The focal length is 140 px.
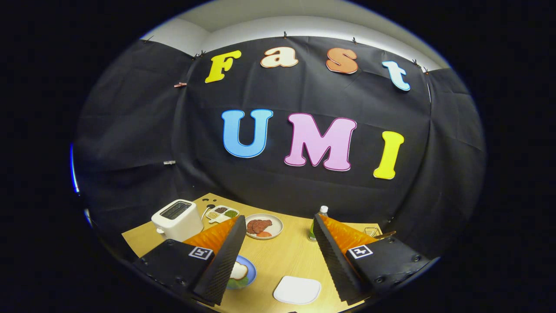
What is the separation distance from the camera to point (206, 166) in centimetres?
93.1

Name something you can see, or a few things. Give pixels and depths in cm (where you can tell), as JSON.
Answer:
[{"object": "white toaster", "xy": [177, 219], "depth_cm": 36.9}, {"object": "round plate", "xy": [277, 226], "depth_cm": 65.5}, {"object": "white tray", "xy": [298, 289]}, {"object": "small wire basket", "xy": [370, 231]}, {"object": "green bottle", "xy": [313, 225]}, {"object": "blue plate", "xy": [250, 273]}]

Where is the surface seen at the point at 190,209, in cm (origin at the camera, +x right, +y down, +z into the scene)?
(-36.7, 21.6, 45.7)

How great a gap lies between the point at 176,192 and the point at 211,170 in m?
0.46

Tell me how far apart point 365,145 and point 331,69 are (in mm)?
529

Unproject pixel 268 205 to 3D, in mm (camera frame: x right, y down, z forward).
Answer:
(-85, 317, 866)

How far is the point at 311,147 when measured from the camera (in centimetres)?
72.2

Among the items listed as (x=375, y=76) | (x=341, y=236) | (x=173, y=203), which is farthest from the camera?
(x=375, y=76)

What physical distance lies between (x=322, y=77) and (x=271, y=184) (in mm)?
764

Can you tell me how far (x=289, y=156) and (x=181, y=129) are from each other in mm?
884

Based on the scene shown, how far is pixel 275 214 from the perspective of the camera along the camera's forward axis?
2.544 ft

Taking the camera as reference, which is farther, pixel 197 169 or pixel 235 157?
pixel 197 169

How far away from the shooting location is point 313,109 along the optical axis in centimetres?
68.2

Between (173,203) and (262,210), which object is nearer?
(173,203)

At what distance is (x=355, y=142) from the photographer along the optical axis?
2.175 ft

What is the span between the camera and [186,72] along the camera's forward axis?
76.2 centimetres

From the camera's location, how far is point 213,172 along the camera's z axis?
926 millimetres

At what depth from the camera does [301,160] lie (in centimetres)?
74.9
